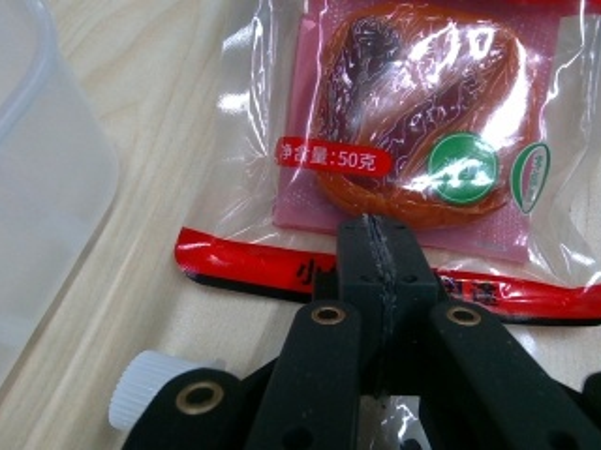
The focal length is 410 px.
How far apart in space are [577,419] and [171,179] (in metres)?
0.12

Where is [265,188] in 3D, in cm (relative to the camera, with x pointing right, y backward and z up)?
(-1.0, -12.6, 1.1)

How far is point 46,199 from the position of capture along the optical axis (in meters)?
0.09

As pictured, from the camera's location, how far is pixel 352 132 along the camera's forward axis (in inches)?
4.12

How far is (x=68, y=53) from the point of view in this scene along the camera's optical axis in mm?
155

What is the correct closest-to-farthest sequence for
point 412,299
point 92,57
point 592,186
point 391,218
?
point 412,299
point 391,218
point 592,186
point 92,57

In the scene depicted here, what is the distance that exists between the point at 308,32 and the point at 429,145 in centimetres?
4.3

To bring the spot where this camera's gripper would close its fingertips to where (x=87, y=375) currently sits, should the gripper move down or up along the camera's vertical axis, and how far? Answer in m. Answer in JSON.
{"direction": "down", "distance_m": 0.030}

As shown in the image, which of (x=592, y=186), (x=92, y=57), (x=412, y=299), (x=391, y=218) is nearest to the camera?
(x=412, y=299)

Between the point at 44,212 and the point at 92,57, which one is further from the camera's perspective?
the point at 92,57

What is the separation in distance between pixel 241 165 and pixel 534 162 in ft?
0.28

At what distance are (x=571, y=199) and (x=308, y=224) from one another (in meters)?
0.09

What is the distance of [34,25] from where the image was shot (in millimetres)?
159

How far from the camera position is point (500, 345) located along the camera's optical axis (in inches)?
2.33

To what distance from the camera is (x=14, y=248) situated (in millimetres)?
90

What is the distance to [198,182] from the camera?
129mm

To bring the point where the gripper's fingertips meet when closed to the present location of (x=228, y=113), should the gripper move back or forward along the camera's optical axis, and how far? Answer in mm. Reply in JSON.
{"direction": "forward", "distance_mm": 27}

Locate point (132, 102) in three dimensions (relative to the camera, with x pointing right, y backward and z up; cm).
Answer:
(-5.7, -14.3, 4.2)

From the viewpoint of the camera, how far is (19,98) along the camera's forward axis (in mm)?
79

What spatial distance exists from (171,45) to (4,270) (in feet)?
0.33

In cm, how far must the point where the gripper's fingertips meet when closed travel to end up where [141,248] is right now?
6.5

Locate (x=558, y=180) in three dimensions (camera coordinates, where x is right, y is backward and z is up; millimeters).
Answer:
(82, -122, 14)

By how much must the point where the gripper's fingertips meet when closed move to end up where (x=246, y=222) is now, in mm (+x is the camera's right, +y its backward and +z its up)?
(-35, -10, 8)

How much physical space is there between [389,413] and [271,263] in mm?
43

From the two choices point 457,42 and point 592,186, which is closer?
point 457,42

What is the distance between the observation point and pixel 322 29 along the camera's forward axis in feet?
0.35

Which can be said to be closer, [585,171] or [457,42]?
[457,42]
